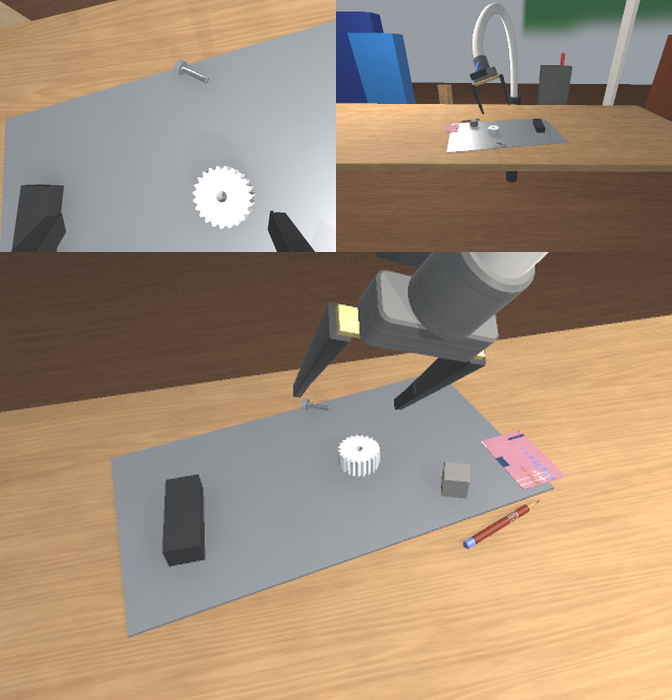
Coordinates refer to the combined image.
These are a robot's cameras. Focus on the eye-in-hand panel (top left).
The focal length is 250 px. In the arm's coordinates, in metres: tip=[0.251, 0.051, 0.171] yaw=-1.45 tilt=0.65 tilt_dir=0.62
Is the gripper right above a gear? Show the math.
Gear: pixel (215, 199)
Spot straight below the gripper: (206, 205)
Gap right in the image ≈ 0.008 m
Gap up in the image ≈ 0.005 m
Image right, in the arm's axes = (cos(yaw), sin(yaw)) = (cos(-1.45), sin(-1.45)) = (0.121, -0.993)
Image up, in the arm's axes = (-sin(yaw), cos(yaw)) = (0.993, 0.121)
Move = gap right × image right + gap up × image up = 0.008 × (0.121, -0.993) + 0.005 × (0.993, 0.121) = (0.006, -0.007) m
Target = tip + move = (0.251, 0.051) + (0.006, -0.007) = (0.257, 0.044) m
Length of the move = √(0.006² + (-0.007)²) = 0.009 m
Lined up (within 0.02 m)? 0.009 < 0.02, so yes
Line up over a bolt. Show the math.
Bolt: pixel (183, 69)
Spot straight below the gripper: (206, 205)
Gap right in the image ≈ -0.022 m
Gap up in the image ≈ 0.123 m
Image right, in the arm's axes = (cos(yaw), sin(yaw)) = (cos(-1.45), sin(-1.45)) = (0.121, -0.993)
Image up, in the arm's axes = (-sin(yaw), cos(yaw)) = (0.993, 0.121)
Move = gap right × image right + gap up × image up = -0.022 × (0.121, -0.993) + 0.123 × (0.993, 0.121) = (0.119, 0.037) m
Target = tip + move = (0.251, 0.051) + (0.119, 0.037) = (0.370, 0.088) m
Length of the move = √(0.119² + 0.037²) = 0.125 m
Lined up already (within 0.02 m)? 0.125 ≥ 0.02, so no
